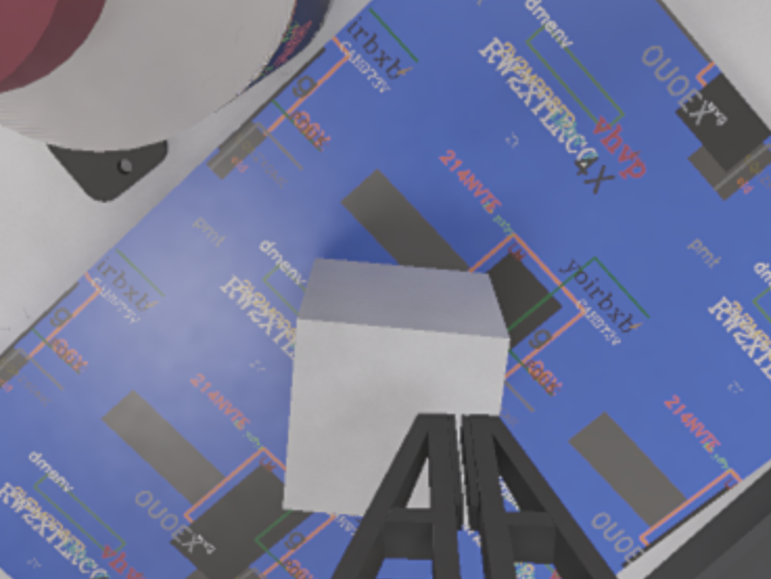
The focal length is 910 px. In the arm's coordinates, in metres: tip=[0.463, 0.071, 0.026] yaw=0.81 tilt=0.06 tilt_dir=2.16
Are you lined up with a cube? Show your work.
Cube: pixel (383, 375)
Spot straight below the gripper: (444, 339)
Error right in the picture ~ -0.013 m
Error up in the picture ~ -0.008 m
Picture right, in the arm's axes = (cos(yaw), sin(yaw)) = (cos(0.81), sin(0.81)) = (0.689, 0.724)
Picture up, in the arm's axes = (-sin(yaw), cos(yaw)) = (-0.724, 0.689)
Move = error right * picture right + error up * picture up = -0.013 * (0.689, 0.724) + (-0.008) * (-0.724, 0.689) = (-0.003, -0.015) m
Goal = tip + move = (0.463, 0.071) + (-0.003, -0.015) = (0.460, 0.056) m
Distance to move = sqrt((-0.003)**2 + (-0.015)**2) = 0.015 m
Lined up (within 0.02 m)? 0.015 < 0.02, so yes
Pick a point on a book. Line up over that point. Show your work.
Book: pixel (433, 161)
Spot straight below the gripper: (444, 339)
Error right in the picture ~ -0.001 m
Error up in the picture ~ 0.029 m
Picture right, in the arm's axes = (cos(yaw), sin(yaw)) = (cos(0.81), sin(0.81)) = (0.689, 0.724)
Picture up, in the arm's axes = (-sin(yaw), cos(yaw)) = (-0.724, 0.689)
Move = error right * picture right + error up * picture up = -0.001 * (0.689, 0.724) + 0.029 * (-0.724, 0.689) = (-0.022, 0.019) m
Goal = tip + move = (0.463, 0.071) + (-0.022, 0.019) = (0.441, 0.090) m
Distance to move = sqrt((-0.022)**2 + 0.019**2) = 0.029 m
Lined up already (within 0.02 m)? 0.029 >= 0.02, so no
